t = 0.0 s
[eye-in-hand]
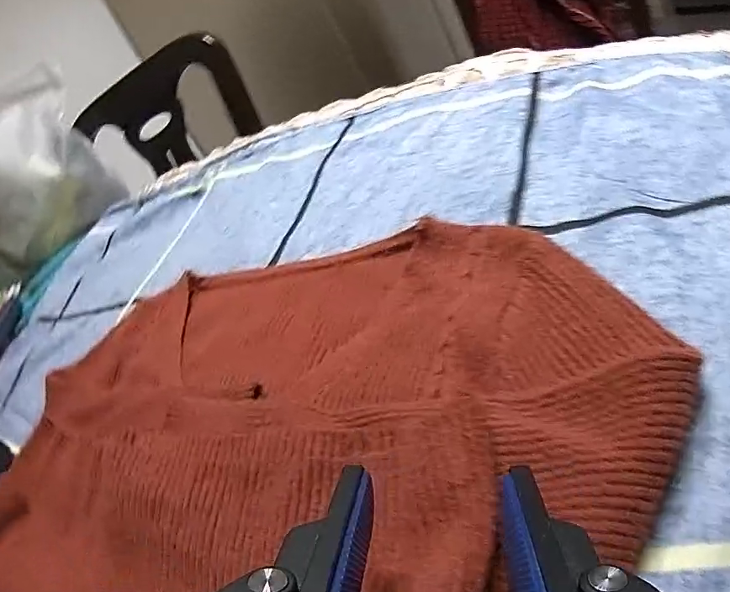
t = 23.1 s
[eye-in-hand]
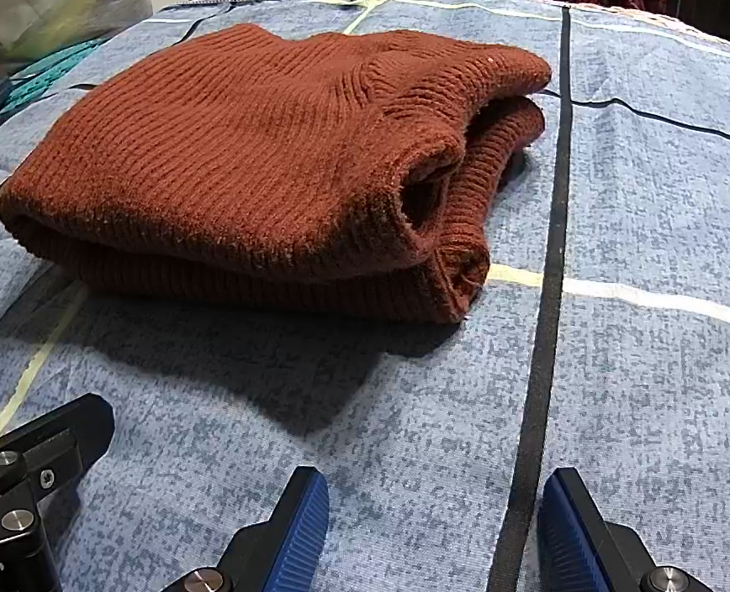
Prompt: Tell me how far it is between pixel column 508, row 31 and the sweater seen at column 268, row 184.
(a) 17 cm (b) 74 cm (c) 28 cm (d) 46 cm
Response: (c) 28 cm

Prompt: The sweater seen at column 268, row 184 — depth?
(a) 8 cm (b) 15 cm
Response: (b) 15 cm

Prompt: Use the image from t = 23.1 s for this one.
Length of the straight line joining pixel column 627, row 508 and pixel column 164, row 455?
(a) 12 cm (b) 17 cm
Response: (a) 12 cm

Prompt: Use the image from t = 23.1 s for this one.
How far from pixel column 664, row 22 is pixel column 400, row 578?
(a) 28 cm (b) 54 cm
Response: (b) 54 cm

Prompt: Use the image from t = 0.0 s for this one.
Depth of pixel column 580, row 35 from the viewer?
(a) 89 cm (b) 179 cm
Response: (a) 89 cm

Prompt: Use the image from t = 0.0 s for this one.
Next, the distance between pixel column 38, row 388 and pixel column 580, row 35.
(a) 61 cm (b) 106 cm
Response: (b) 106 cm

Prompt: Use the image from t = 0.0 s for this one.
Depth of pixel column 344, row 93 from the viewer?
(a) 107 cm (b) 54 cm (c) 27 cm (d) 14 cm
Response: (a) 107 cm

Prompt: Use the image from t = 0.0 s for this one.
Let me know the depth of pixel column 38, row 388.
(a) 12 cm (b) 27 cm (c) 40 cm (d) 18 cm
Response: (c) 40 cm

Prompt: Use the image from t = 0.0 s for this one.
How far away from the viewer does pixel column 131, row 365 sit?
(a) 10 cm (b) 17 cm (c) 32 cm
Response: (c) 32 cm

